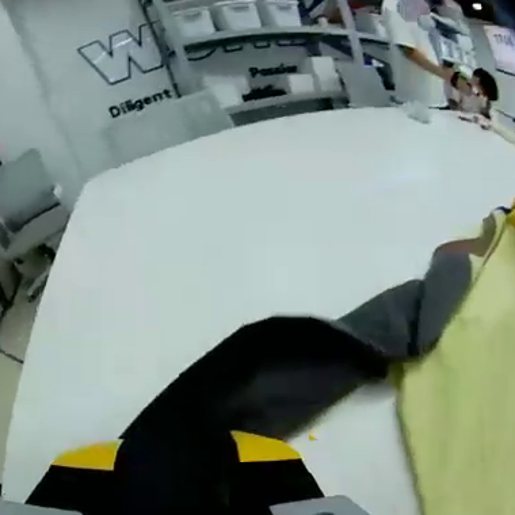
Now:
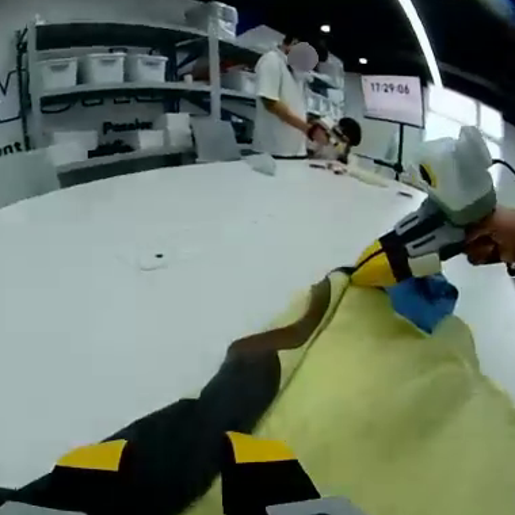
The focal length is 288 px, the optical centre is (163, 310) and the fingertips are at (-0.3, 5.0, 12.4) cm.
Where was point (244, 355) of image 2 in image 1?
[449, 254]
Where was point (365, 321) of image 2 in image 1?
out of view
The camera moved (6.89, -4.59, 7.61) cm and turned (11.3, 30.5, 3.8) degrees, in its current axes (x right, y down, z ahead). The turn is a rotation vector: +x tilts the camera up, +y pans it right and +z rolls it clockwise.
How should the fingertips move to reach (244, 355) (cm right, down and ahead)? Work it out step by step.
In image 1: (449, 254)
Lens distortion: too large to triangulate
Estimated depth ≈ 19.0 cm
Right of the camera ≈ 5.5 cm
Down from the camera ≈ 3.1 cm
Offset = (right, down, depth) - fingertips = (5.5, 3.1, 19.0) - (-0.3, 5.0, 12.4) = (5.8, -1.9, 6.6) cm
Would closing now pinch that exact spot? no
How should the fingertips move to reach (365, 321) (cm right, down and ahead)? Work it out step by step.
In image 1: out of view, so can't triangulate
Estimated depth ≈ 23.4 cm
Right of the camera ≈ 20.0 cm
Down from the camera ≈ 1.1 cm
Offset = (right, down, depth) - fingertips = (20.0, 1.1, 23.4) - (-0.3, 5.0, 12.4) = (20.3, -3.9, 11.0) cm
Would closing now pinch that exact spot? no
